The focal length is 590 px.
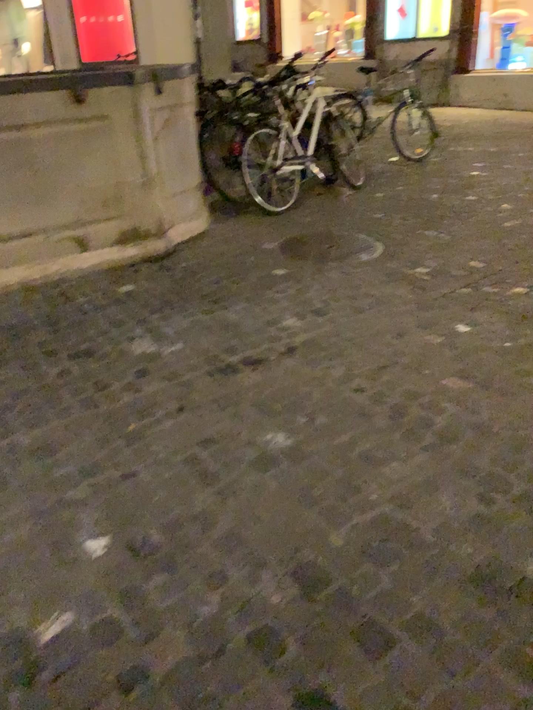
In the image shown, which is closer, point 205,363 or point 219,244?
point 205,363

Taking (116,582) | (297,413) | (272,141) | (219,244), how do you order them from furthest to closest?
(272,141) → (219,244) → (297,413) → (116,582)

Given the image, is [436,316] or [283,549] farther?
[436,316]

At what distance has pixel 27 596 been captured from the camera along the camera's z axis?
1.54 metres

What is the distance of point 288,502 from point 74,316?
5.84 feet

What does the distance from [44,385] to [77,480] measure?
27.6 inches

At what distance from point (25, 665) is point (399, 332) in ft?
6.90

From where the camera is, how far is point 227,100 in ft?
15.9

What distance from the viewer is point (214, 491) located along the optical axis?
1877mm

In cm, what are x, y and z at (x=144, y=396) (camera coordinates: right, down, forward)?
(-50, 20, 242)

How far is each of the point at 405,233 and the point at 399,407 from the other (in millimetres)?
2370

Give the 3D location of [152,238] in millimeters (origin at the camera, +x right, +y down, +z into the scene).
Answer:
(-745, -720, 3896)

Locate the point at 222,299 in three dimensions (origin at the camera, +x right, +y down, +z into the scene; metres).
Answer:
(-0.24, -0.27, 3.27)

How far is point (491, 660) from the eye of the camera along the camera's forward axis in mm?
1302

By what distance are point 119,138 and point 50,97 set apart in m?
0.45

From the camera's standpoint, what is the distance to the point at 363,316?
10.1ft

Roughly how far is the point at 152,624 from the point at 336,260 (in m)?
2.79

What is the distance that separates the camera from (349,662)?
132 centimetres

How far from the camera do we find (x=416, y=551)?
1.61 metres

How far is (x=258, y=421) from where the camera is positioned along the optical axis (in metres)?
2.23

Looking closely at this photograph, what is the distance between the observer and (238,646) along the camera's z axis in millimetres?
1376

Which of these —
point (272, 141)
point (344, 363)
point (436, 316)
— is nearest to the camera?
point (344, 363)

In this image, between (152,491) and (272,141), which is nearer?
(152,491)
